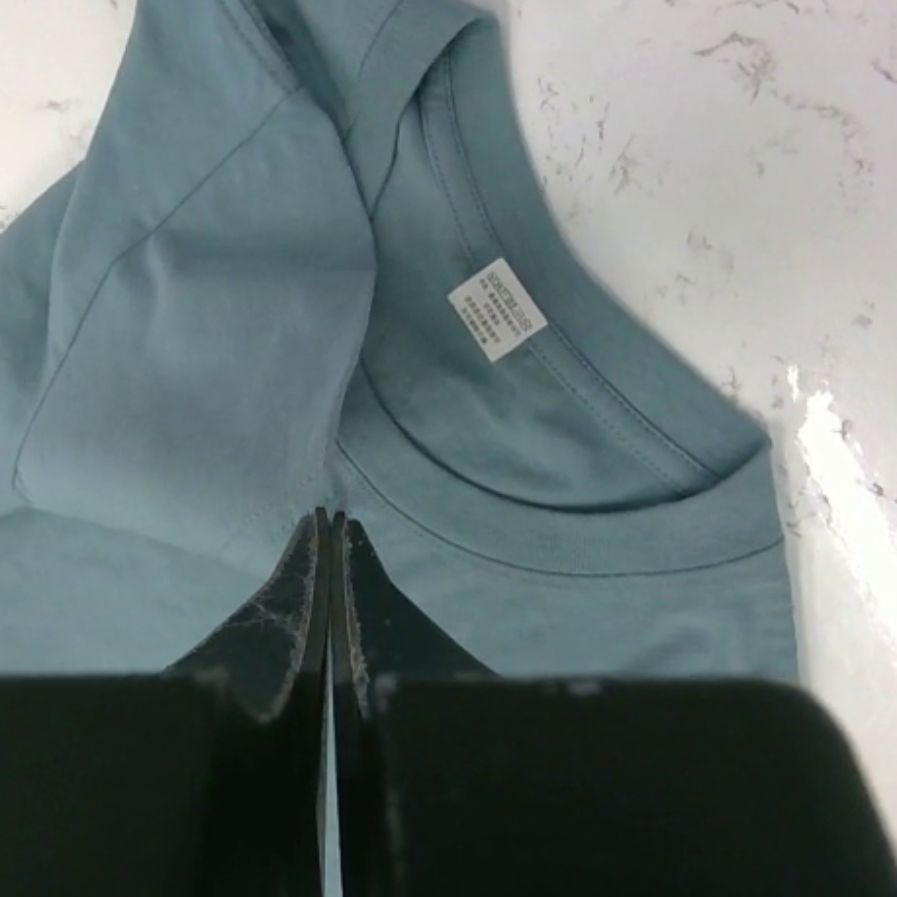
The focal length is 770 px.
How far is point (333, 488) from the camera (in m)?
0.28
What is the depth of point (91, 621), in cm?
36.1
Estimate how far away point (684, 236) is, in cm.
21.9
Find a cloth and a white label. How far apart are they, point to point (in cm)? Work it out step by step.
Cloth: at (212, 343), depth ≈ 27.1 cm
White label: at (494, 304), depth ≈ 23.0 cm
Offset across the image ≈ 9.2 cm
Depth offset = 27.1 − 23.0 = 4.1 cm
Straight-line distance = √(offset across the image² + depth offset²) = √(9.2² + 4.1²) = 10.1 cm
